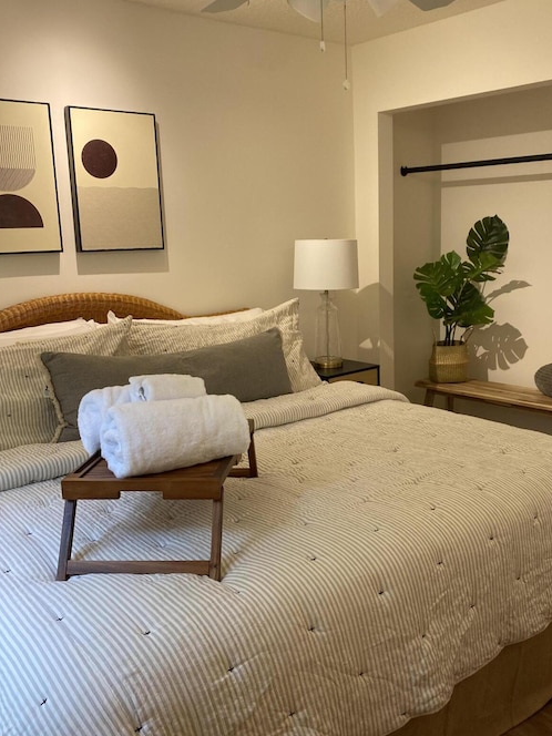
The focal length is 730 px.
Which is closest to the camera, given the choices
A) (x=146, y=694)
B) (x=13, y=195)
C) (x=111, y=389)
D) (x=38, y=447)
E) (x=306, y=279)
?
(x=146, y=694)

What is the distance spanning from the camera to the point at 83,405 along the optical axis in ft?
6.29

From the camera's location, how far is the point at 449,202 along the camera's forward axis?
4575 millimetres

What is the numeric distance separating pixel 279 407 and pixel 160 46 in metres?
1.85

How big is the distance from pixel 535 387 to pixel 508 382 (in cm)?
22

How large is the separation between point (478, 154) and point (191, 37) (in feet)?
6.07

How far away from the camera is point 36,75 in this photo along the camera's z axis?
3111 mm

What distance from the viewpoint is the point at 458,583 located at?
179 centimetres

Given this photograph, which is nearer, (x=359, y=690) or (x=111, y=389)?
(x=359, y=690)

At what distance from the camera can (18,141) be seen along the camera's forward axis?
10.1 feet

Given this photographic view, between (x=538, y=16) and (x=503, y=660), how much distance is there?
2.75 m

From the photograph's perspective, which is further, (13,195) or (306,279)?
(306,279)

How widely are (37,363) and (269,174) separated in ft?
6.04

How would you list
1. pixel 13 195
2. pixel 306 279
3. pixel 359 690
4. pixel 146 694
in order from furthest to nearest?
pixel 306 279
pixel 13 195
pixel 359 690
pixel 146 694

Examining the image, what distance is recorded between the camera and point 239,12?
347cm

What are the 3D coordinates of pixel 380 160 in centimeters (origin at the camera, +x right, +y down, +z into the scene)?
(60, -119, 414)

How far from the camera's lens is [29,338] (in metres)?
2.91

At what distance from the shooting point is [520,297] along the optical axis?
4241mm

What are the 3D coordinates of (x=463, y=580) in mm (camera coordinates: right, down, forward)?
(472, 533, 1806)

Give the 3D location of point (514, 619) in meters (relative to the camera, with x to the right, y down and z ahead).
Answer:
(0.64, 0.68, 1.93)

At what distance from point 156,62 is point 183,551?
8.32 feet

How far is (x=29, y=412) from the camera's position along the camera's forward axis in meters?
2.52

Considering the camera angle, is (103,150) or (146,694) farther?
(103,150)
